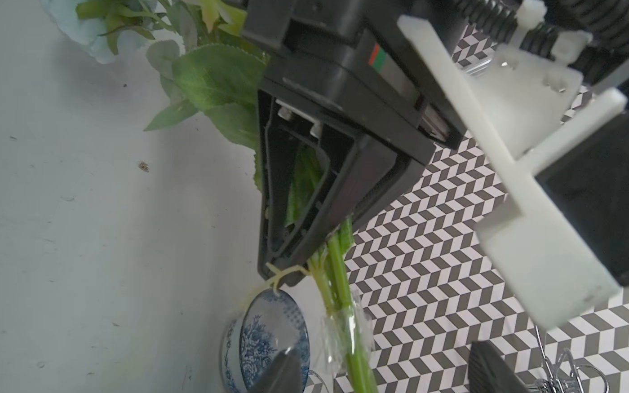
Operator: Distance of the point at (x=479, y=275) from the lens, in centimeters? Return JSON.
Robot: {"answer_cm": 49}
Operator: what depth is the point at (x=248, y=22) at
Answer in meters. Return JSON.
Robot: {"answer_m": 0.10}
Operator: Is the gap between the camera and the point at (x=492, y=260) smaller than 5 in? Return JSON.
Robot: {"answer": true}
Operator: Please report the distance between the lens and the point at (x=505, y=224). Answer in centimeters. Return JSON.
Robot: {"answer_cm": 7}
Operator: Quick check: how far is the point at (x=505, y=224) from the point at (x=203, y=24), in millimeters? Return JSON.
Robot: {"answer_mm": 159}
